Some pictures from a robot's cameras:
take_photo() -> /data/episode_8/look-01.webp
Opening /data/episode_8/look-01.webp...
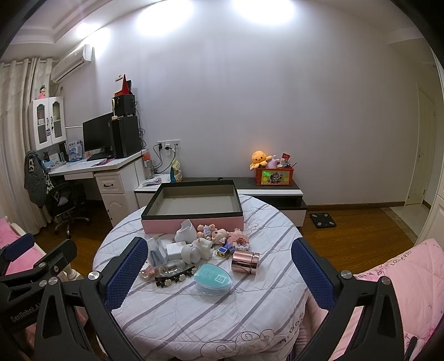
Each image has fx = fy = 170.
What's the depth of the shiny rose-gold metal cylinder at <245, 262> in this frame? about 31.2 centimeters
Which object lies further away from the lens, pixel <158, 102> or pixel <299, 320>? pixel <158, 102>
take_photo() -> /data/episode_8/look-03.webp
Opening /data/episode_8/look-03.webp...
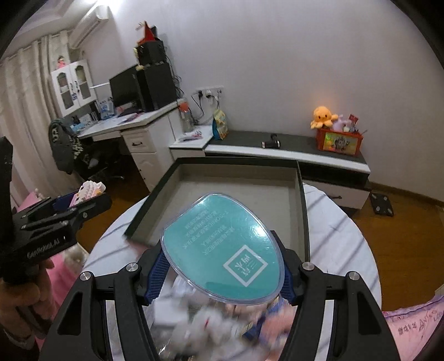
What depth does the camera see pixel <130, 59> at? about 120.3 centimeters
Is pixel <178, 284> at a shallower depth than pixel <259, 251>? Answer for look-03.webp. no
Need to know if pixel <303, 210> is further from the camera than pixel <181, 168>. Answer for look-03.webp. no
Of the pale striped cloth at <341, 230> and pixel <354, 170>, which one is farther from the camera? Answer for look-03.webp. pixel <354, 170>
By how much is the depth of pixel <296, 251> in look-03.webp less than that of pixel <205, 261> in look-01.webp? 12.6 centimeters
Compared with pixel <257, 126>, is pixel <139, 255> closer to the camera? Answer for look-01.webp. yes
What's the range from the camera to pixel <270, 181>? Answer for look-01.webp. about 146.3 centimeters
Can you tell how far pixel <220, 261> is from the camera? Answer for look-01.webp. about 36.1 centimeters
